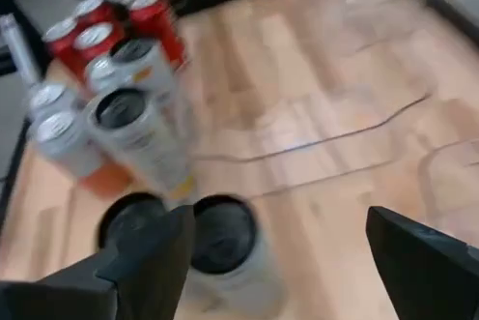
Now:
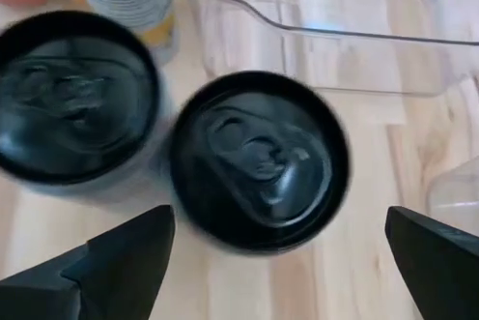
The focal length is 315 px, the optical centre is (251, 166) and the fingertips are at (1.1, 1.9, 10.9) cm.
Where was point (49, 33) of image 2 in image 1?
[124, 204]
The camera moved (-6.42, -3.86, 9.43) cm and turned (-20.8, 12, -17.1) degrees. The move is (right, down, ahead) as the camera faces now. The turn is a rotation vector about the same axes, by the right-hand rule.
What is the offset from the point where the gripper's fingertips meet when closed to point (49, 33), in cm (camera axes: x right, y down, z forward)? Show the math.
Same point in image 1: (124, 204)
Lens distortion: small
Without the rotation = (124, 204) rotated by (20.8, -12, 17.1) degrees = (42, 29)
Disparity in x = 42 − 49 = -7 px, too small to triangulate
Estimated depth ≈ 10.1 cm
Right of the camera = (x − centre x) × depth / focal length = (49 − 251) × 10.1 / 315 = -6.5 cm
Down from the camera = (y − centre y) × depth / focal length = (33 − 166) × 10.1 / 315 = -4.3 cm
From the fingertips = (right, down, depth) − fingertips = (-6.5, -4.3, 10.1) − (1.1, 1.9, 10.9) = (-7.6, -6.2, -0.8) cm
Is that point where the fingertips would close? no
